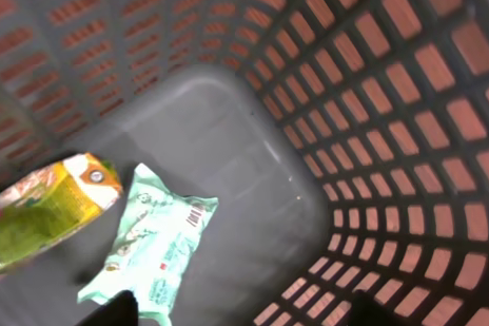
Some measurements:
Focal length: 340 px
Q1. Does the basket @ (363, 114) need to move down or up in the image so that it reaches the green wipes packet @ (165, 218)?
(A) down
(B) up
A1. A

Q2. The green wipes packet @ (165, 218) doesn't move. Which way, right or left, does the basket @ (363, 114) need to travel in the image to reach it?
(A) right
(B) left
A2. B

